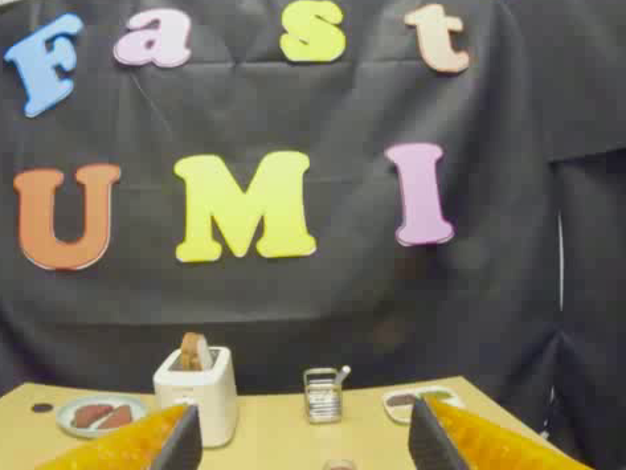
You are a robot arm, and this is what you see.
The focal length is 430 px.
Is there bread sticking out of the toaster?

Yes, there is.

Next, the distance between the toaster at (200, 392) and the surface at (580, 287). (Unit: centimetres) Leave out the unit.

102.9

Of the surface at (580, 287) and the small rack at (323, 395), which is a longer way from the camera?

surface at (580, 287)

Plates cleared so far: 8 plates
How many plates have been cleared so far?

So far, 8 plates have been cleared.

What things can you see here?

I can see a white toaster with bread, a plate of brown food, a small metal item, another dish, colorful letters, a black cloth, a table and two gripper fingers.

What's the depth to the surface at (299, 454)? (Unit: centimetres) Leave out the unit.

63.5

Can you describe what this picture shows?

A gripper with orange-yellow fingers faces a light wooden table holding a toaster and some dishes, in front of a black cloth with colorful letters on it.

